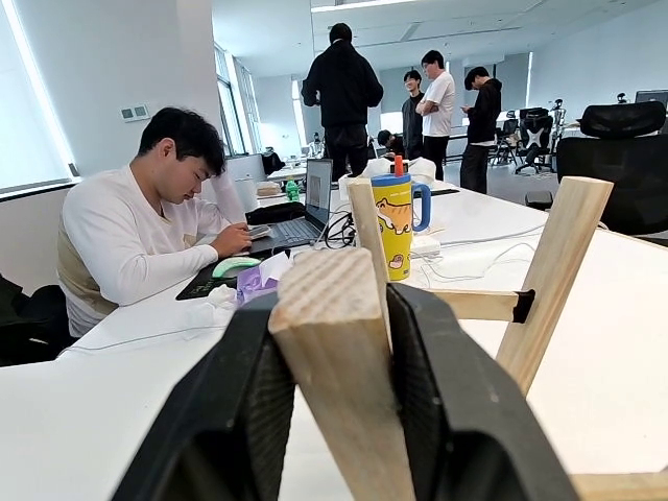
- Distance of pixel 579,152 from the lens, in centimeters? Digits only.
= 139.6
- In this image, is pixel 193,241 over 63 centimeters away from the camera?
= Yes
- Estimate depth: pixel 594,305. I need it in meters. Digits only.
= 0.390
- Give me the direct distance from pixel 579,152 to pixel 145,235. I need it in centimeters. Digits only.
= 171.0
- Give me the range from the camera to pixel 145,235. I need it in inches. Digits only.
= 30.3
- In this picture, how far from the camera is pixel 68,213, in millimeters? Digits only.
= 672
